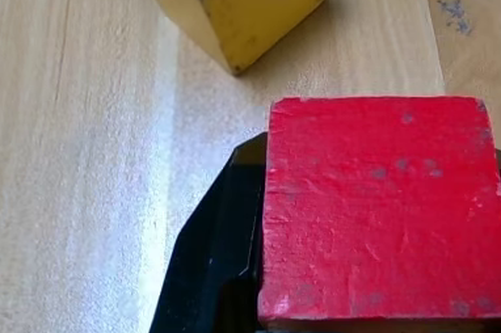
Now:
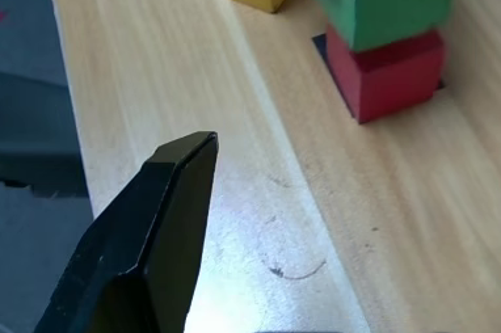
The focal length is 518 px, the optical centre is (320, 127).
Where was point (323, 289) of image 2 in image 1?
out of view
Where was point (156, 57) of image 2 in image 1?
[30, 109]
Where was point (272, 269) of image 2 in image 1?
out of view
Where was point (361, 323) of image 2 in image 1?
out of view
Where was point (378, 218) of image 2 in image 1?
out of view
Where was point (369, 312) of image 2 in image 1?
out of view
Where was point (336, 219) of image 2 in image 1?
out of view
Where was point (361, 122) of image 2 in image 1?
out of view
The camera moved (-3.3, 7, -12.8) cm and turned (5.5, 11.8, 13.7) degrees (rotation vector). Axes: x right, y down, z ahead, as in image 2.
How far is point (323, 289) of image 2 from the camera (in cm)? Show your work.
In image 1: out of view, so can't triangulate
Depth ≈ 19.9 cm
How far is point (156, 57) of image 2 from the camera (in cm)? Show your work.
In image 1: (30, 109)
Lens distortion: small
With the camera's turn undone = (30, 109) rotated by (-5.5, -11.8, -13.7) degrees = (-122, 255)
Disparity in x = -122 - 156 = -278 px
Pixels from centre = -122 - 320 = -442 px
Depth = (focal length * move right - pixels from centre * move ahead) / disparity = (518 * (-3.3) - (-442) * (-12.8)) / (-278) = (-1709.4 - 5657.6) / (-278) = -7367 / (-278) = 26.5 cm
